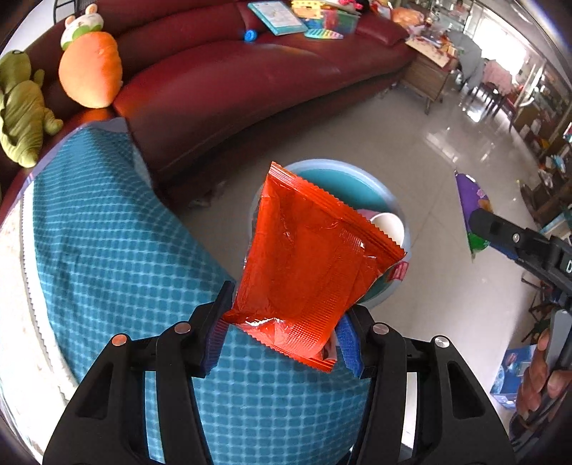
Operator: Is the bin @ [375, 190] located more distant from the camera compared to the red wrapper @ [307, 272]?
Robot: yes
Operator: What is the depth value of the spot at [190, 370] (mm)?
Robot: The depth is 61 mm.
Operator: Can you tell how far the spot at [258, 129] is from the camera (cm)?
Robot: Its depth is about 62.2 cm.
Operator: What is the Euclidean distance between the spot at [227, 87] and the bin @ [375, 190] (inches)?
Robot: roughly 17.4 in
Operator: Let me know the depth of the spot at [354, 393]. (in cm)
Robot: 15.9 cm from the camera.
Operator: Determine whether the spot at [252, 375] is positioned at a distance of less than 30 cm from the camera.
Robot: yes
